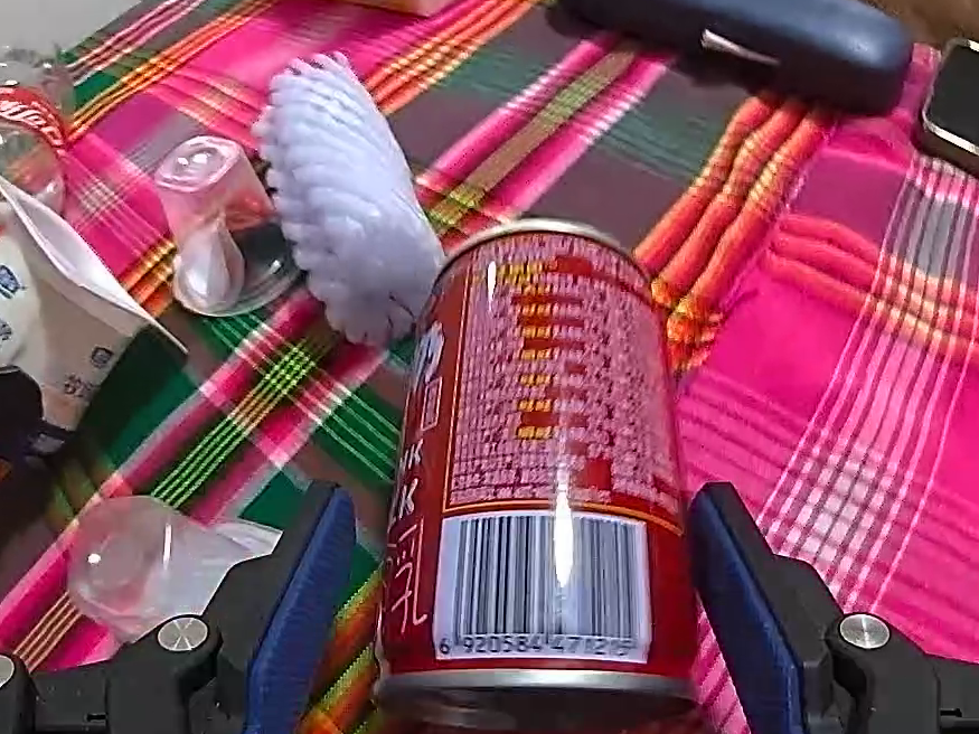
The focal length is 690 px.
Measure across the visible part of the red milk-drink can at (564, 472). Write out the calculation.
Physical span ~ 4.6 cm
Edge pixels: (397, 472), (679, 472)
Apparent span = 679 - 397 = 282 px
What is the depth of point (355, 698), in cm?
12.2
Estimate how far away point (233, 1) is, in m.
0.340
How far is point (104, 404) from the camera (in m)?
0.176
